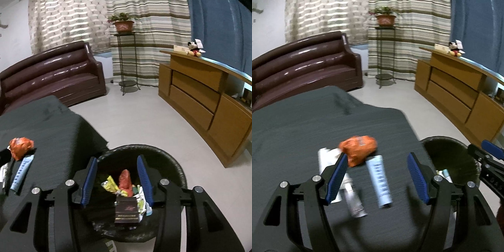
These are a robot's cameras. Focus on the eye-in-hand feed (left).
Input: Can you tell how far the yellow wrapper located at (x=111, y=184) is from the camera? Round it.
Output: 1 foot
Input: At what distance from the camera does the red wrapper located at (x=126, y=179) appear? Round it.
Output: 1 foot
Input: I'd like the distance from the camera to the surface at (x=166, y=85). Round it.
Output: 5 feet
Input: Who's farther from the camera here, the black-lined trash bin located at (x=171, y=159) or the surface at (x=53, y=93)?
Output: the surface at (x=53, y=93)
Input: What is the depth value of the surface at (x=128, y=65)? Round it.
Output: 6 feet
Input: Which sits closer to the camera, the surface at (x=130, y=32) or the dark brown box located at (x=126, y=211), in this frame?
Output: the dark brown box located at (x=126, y=211)
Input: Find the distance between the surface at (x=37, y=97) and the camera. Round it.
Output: 4 feet
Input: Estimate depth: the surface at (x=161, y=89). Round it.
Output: 5 feet
